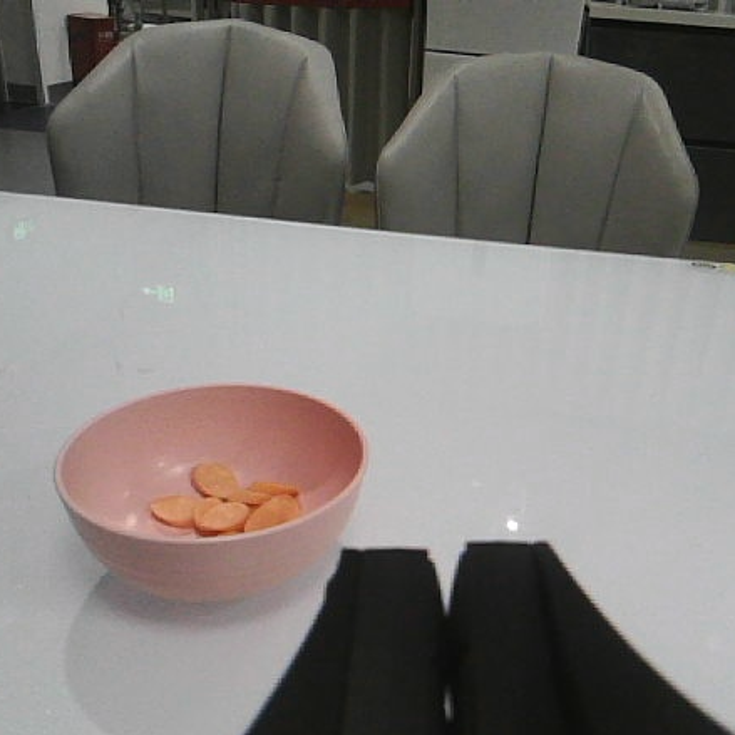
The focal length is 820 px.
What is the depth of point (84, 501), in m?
0.35
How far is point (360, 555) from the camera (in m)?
0.12
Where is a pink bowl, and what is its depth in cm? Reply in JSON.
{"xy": [136, 452], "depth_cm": 39.6}
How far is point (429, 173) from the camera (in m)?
1.27
